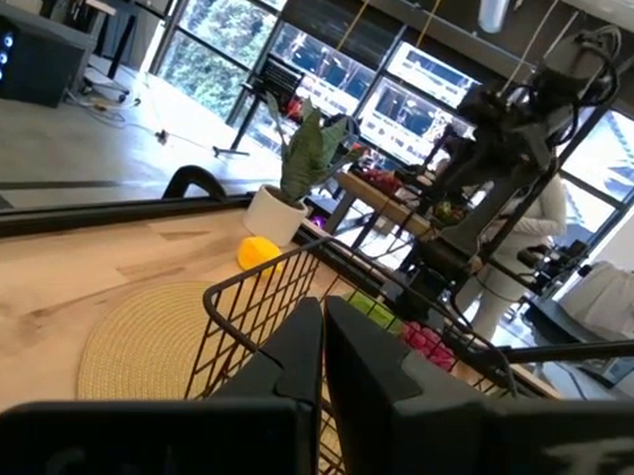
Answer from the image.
Compute the norm of the vector from the spot at pixel x=477, y=347 to the spot at pixel x=589, y=203. I need it in metres. No need to be exact. Number only.
3.7
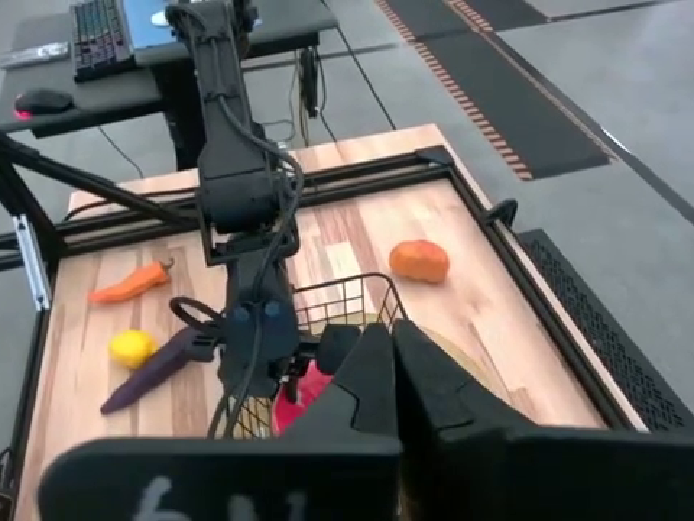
Compute the norm of the vector from the spot at pixel x=49, y=65 to the spot at pixel x=29, y=365. I need it in metres. No need to be exact. Number only.
0.8
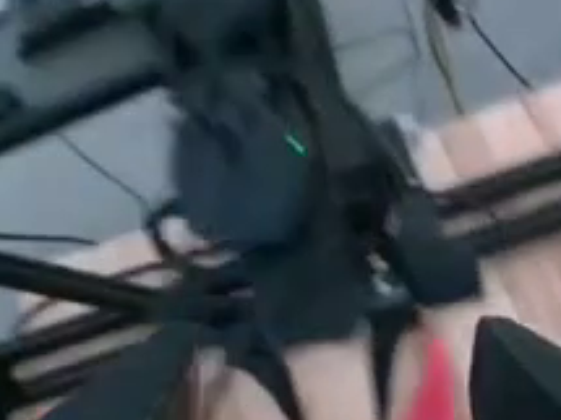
Compute the norm of the vector from the spot at pixel x=170, y=262 to the spot at pixel x=303, y=361. I need it in metres. No need to be exact. Number only.
0.2
